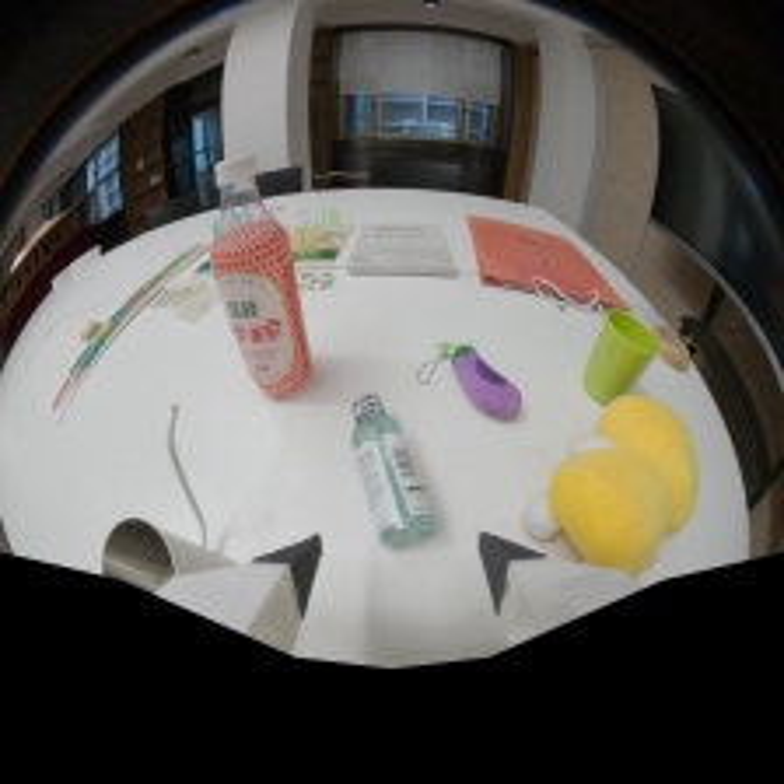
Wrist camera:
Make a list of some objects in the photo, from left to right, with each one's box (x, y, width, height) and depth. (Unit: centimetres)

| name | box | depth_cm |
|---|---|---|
| pink drink bottle | [210, 154, 102, 245] | 17.6 |
| gray book | [346, 224, 112, 52] | 48.3 |
| clear green mouthwash bottle | [354, 392, 84, 158] | 17.3 |
| purple eggplant toy | [438, 343, 84, 77] | 26.8 |
| orange paper folder | [469, 217, 157, 95] | 50.0 |
| white cord | [532, 276, 74, 39] | 41.0 |
| green plastic cup | [584, 312, 74, 94] | 22.8 |

